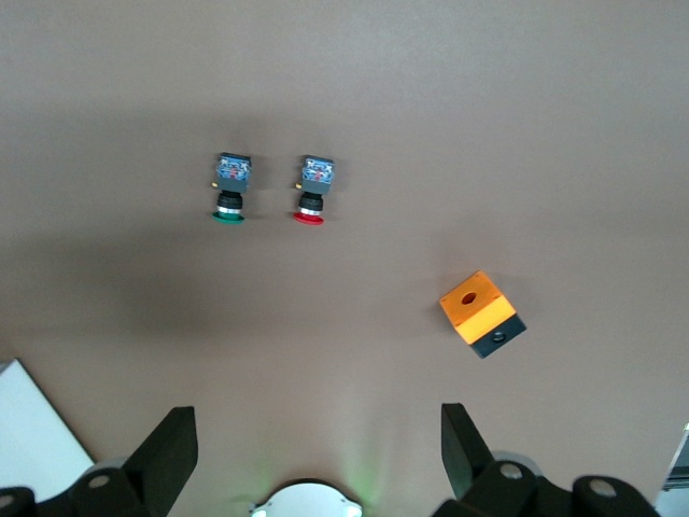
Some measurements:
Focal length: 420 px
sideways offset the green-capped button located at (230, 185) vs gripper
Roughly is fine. 12 centimetres left
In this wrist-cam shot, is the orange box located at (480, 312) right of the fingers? Yes
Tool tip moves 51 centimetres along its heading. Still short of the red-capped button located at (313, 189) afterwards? No
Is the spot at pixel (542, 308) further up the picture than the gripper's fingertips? Yes
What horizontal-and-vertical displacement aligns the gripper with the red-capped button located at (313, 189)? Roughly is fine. 2 centimetres left, 10 centimetres up
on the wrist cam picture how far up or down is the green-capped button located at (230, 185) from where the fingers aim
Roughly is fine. 11 centimetres up
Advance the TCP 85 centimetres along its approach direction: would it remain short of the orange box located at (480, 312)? No
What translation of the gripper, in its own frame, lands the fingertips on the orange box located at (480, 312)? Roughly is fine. 18 centimetres right, 5 centimetres down, 34 centimetres forward
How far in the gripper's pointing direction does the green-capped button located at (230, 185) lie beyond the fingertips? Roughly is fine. 33 centimetres
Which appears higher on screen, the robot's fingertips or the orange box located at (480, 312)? The orange box located at (480, 312)
